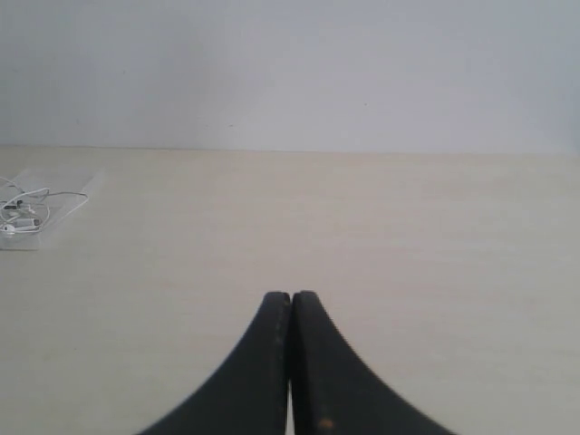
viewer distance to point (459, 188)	606 mm
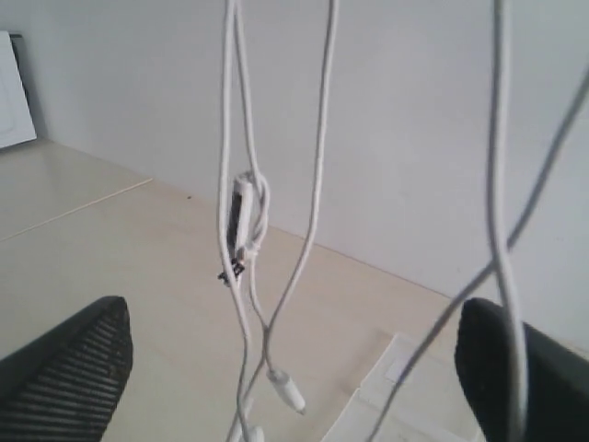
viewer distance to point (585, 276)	475 mm
